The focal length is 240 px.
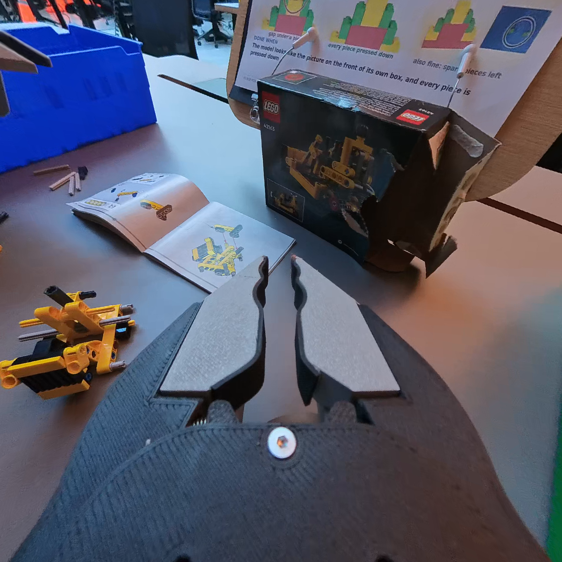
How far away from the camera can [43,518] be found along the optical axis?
1.73 inches

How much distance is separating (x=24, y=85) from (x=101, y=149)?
0.319 feet

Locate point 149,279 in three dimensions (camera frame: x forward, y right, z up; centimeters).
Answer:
(21.7, -12.1, 0.1)

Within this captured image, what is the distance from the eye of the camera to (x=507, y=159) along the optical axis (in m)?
0.193

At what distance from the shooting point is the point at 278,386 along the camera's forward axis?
165 millimetres

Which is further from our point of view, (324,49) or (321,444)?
(324,49)

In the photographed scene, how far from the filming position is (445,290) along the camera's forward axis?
221 mm

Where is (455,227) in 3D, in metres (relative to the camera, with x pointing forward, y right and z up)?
(0.278, 0.206, 0.063)

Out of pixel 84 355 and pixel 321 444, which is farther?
pixel 84 355

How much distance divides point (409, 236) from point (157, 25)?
174.6 cm

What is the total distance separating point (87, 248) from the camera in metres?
0.237

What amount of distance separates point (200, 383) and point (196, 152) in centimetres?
39.3

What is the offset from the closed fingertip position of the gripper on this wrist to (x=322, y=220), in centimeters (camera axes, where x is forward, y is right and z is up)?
(8.7, 4.3, 4.7)

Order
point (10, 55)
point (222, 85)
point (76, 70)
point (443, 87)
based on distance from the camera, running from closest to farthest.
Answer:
point (10, 55)
point (443, 87)
point (76, 70)
point (222, 85)

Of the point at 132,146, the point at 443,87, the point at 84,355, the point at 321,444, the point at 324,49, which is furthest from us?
the point at 132,146

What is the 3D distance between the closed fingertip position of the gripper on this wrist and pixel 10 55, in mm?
234

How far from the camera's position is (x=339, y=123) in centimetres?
16.7

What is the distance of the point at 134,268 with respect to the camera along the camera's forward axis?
0.224m

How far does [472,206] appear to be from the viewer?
0.303 meters

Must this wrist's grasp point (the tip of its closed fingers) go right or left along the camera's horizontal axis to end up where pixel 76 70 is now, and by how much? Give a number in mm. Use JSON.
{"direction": "left", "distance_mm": 253}

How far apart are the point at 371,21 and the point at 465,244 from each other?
23.5 cm

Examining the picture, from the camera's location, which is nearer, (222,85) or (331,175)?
(331,175)

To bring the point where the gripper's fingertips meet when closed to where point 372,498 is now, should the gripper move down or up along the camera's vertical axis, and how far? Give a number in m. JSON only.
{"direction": "down", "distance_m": 0.053}

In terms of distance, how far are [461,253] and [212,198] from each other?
0.291 metres

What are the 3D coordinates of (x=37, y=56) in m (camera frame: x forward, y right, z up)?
(0.181, -0.187, 0.172)

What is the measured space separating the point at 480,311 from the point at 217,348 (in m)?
0.238

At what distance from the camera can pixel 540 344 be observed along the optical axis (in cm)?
19.1
